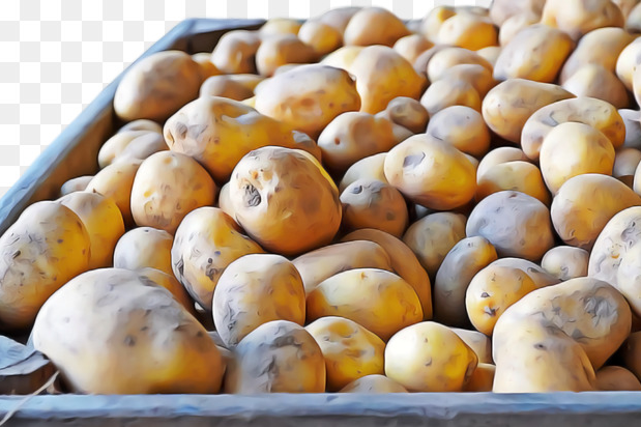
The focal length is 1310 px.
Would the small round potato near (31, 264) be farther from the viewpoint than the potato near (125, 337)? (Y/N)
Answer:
Y
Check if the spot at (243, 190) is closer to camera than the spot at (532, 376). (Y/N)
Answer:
N
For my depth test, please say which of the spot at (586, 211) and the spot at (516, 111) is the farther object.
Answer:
the spot at (516, 111)
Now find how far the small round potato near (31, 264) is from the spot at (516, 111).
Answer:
42.6cm
